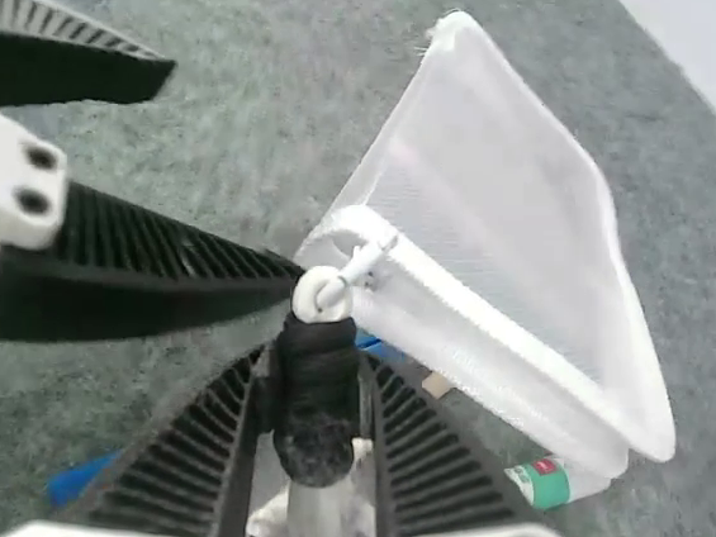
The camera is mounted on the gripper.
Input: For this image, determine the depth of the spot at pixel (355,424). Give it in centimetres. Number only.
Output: 12.5
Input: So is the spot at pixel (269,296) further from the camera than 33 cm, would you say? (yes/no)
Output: no
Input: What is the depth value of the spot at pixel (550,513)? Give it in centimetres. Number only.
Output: 24.8
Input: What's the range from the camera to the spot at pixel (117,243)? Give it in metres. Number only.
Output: 0.104
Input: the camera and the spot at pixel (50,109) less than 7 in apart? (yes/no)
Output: no
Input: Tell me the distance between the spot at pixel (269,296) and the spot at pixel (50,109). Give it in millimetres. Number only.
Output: 199
